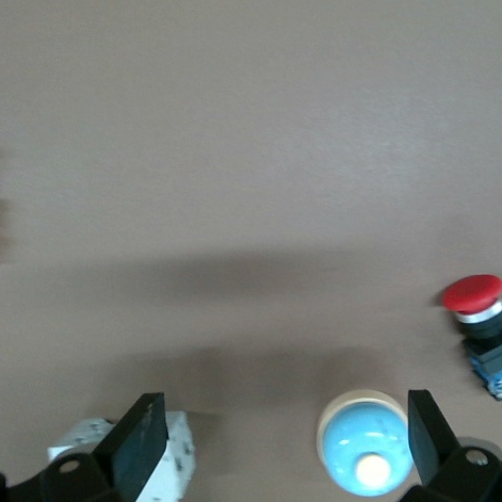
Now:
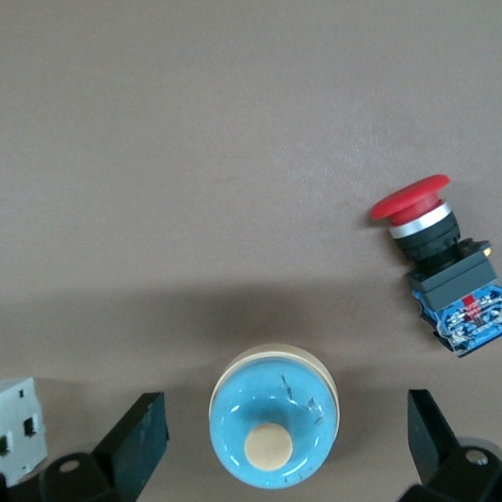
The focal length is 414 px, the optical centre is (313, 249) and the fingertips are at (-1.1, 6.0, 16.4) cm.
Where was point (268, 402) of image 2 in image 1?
[370, 438]
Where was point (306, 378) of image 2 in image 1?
[394, 420]
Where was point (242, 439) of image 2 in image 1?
[351, 464]
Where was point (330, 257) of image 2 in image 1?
[406, 327]
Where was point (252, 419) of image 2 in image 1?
[357, 450]
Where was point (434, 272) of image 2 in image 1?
[489, 348]
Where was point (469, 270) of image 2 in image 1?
out of view
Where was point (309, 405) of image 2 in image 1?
[398, 440]
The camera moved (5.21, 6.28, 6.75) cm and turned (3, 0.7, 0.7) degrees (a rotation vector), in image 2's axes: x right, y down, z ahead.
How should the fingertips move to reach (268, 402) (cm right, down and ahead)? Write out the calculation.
Same point in image 1: (370, 438)
Lens distortion: small
With the camera's turn undone = (370, 438) rotated by (-3, -0.7, -0.7) degrees = (369, 464)
Parallax in x = 369 - 268 = 101 px
Pixels from centre = 369 - 313 = 56 px
Depth = (focal length * move right - pixels from centre * move ahead) / parallax = (414 * 5.21 - 56 * 6.75) / 101 = (2156.94 - 378) / 101 = 1778.94 / 101 = 17.6 cm
Right of the camera = (x - centre x) * depth / focal length = (268 - 313) * 17.6 / 414 = -1.9 cm
Down from the camera = (y - centre y) * depth / focal length = (402 - 249) * 17.6 / 414 = 6.5 cm
Offset = (right, down, depth) - fingertips = (-1.9, 6.5, 17.6) - (-1.1, 6.0, 16.4) = (-0.8, 0.5, 1.2) cm
Would closing now pinch that exact spot? maybe
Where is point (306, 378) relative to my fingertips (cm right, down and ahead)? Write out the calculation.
Same point in image 1: (394, 420)
Lens distortion: small
With the camera's turn undone = (394, 420) rotated by (-3, -0.7, -0.7) degrees = (393, 445)
Parallax in x = 393 - 306 = 87 px
Pixels from centre = 393 - 313 = 80 px
Depth = (focal length * move right - pixels from centre * move ahead) / parallax = (414 * 5.21 - 80 * 6.75) / 87 = (2156.94 - 540) / 87 = 1616.94 / 87 = 18.6 cm
Right of the camera = (x - centre x) * depth / focal length = (306 - 313) * 18.6 / 414 = -0.3 cm
Down from the camera = (y - centre y) * depth / focal length = (378 - 249) * 18.6 / 414 = 5.8 cm
Offset = (right, down, depth) - fingertips = (-0.3, 5.8, 18.6) - (-1.1, 6.0, 16.4) = (0.8, -0.2, 2.2) cm
Would closing now pinch that exact spot? no
